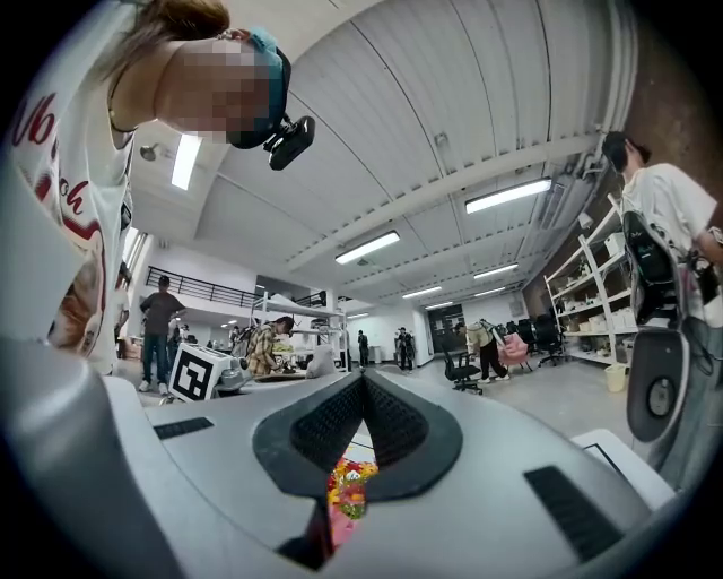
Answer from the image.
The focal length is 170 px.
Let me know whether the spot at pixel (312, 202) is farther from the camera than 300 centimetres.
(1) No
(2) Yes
(1)
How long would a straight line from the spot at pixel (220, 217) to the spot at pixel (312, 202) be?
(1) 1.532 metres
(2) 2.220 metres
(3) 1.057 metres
(1)
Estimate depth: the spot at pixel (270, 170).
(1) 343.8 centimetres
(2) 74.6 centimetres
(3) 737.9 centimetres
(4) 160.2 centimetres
(4)
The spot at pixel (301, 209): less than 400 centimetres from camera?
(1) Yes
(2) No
(1)
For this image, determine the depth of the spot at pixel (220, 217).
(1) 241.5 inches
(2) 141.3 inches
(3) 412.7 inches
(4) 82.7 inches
(4)
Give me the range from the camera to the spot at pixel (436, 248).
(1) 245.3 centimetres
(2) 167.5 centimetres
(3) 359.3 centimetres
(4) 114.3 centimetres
(3)
